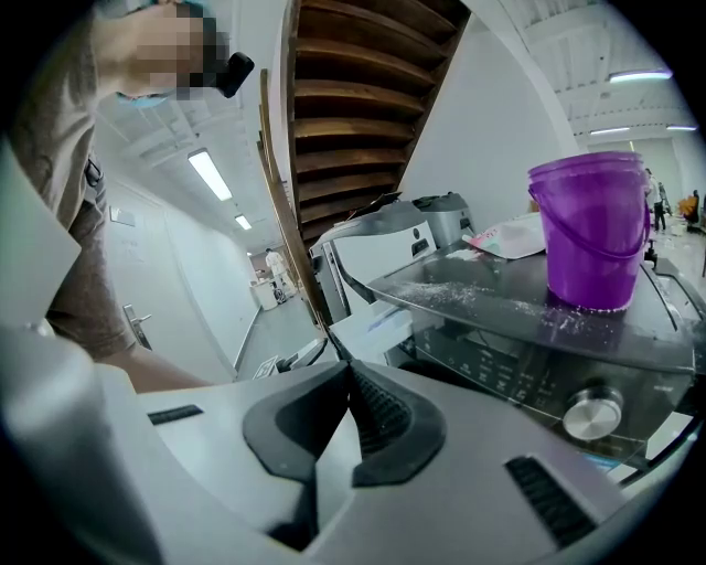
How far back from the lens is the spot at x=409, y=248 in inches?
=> Approx. 27 inches.
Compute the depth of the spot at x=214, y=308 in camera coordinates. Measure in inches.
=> Approx. 72 inches.
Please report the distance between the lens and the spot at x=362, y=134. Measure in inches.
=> Approx. 41 inches.
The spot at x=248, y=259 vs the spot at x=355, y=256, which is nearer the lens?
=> The spot at x=355, y=256.
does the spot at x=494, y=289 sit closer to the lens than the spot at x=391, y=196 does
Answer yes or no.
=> Yes.
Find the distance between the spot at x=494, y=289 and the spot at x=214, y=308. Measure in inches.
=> Approx. 104 inches.
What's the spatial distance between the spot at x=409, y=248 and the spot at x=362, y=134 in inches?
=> Approx. 42 inches.
